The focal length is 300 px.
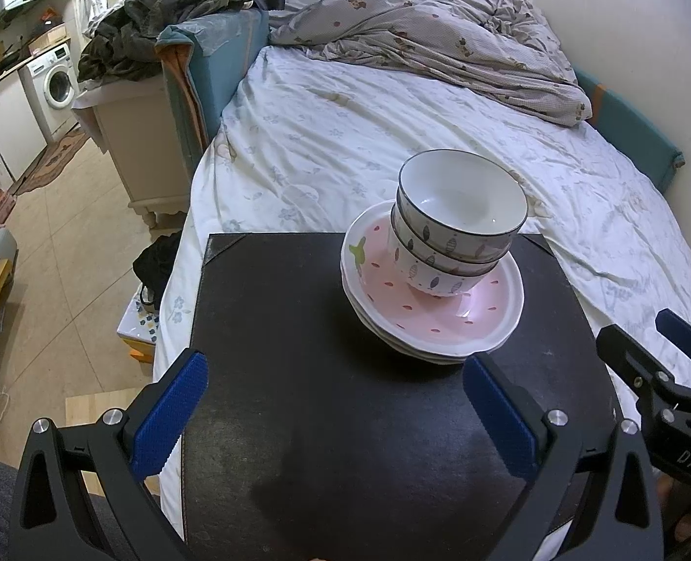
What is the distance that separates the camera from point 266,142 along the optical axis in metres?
0.44

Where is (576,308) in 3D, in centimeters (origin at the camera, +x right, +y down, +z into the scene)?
(31.7, 4.2, 32.4)

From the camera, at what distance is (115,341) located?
2.221 feet

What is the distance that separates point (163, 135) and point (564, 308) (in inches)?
35.39

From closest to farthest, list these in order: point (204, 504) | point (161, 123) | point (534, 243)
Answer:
point (204, 504) < point (534, 243) < point (161, 123)

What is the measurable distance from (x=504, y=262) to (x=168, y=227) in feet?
3.42

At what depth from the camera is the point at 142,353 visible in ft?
1.99

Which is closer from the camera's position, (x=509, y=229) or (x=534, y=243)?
(x=509, y=229)

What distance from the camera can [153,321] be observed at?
0.56 m

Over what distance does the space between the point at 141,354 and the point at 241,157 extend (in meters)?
0.55

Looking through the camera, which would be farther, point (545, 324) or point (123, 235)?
point (123, 235)

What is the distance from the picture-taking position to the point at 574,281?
34.8cm

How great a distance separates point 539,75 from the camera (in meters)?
0.71

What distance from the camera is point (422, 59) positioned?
779mm

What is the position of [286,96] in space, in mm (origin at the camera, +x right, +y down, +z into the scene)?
(-126, -398, 557)

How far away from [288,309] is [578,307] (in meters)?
0.38

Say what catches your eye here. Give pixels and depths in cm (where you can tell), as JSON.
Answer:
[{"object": "black board", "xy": [332, 441], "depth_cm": 22.2}, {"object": "beige cabinet", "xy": [136, 138], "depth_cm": 59.5}, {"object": "floor", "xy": [63, 226]}, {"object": "teal headboard", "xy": [205, 75], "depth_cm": 35.9}]

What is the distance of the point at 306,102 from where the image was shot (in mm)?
547
